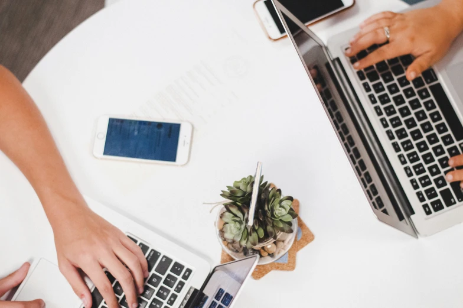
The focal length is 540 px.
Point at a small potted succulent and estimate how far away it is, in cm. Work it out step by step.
Location: (264, 224)
Edge pixels: (227, 186), (284, 252)
Span in pixels = sqrt((284 - 227)^2 + (252 - 186)^2) = 87 px
True span ≈ 10.5 cm
Distance = focal length * true span / span in pixels = 540 * 10.5 / 87 = 65.2 cm
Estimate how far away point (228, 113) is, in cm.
77.5
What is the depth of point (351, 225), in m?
0.735
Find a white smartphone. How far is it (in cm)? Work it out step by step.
Location: (143, 140)
Edge pixels: (95, 136), (190, 143)
Span in pixels = sqrt((190 - 95)^2 + (143 - 136)^2) = 95 px
True span ≈ 13.5 cm
Distance = focal length * true span / span in pixels = 540 * 13.5 / 95 = 76.7 cm
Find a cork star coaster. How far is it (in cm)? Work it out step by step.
Location: (286, 257)
Edge pixels: (252, 274), (310, 231)
Span in pixels = sqrt((310 - 252)^2 + (274 - 231)^2) = 72 px
True span ≈ 9.7 cm
Distance = focal length * true span / span in pixels = 540 * 9.7 / 72 = 72.8 cm
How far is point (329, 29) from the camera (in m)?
0.779
